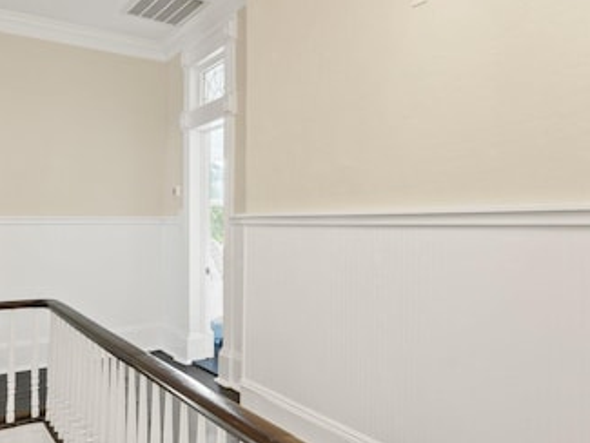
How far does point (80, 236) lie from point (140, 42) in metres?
1.97

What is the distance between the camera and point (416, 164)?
7.71ft

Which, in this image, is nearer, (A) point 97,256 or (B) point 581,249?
(B) point 581,249

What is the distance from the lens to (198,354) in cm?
525

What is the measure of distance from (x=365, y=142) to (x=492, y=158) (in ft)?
2.60

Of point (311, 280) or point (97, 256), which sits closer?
point (311, 280)

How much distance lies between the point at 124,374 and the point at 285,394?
101 cm

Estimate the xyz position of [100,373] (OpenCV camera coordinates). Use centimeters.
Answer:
(-93, 75, 293)

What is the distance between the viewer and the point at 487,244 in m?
1.99

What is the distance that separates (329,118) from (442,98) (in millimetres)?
829

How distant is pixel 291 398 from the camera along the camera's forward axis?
319 cm

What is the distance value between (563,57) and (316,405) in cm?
213

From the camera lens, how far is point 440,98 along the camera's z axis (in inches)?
87.1

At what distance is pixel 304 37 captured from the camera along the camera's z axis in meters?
3.15

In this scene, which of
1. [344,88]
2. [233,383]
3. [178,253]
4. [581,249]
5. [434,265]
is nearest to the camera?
[581,249]

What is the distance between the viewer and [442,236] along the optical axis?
2.20 meters

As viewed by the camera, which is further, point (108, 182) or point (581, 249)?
point (108, 182)

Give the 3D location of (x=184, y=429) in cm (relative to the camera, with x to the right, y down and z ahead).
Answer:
(-34, 67, 185)

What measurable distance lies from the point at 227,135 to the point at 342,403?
7.83ft

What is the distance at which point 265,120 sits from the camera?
353 centimetres

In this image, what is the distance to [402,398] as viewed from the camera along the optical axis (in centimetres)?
240

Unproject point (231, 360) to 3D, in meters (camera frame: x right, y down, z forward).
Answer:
(-0.44, 1.03, 4.21)

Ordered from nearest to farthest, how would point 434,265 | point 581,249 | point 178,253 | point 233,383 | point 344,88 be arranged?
1. point 581,249
2. point 434,265
3. point 344,88
4. point 233,383
5. point 178,253
